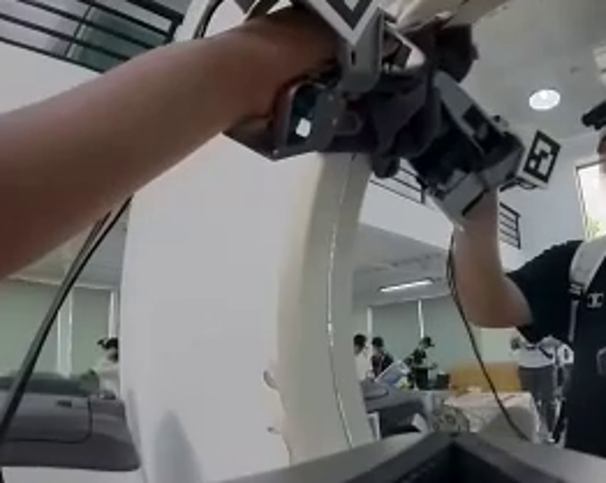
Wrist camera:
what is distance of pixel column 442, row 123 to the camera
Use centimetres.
It's about 30.3 centimetres away.
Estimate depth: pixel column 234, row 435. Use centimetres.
Depth: 46.7 centimetres.
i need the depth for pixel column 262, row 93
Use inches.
The camera is 9.6 inches from pixel column 262, row 93.
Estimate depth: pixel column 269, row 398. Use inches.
I'd estimate 15.4 inches.
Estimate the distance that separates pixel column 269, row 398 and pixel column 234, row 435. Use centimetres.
It comes to 13.1 centimetres.
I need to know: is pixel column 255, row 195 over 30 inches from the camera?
no
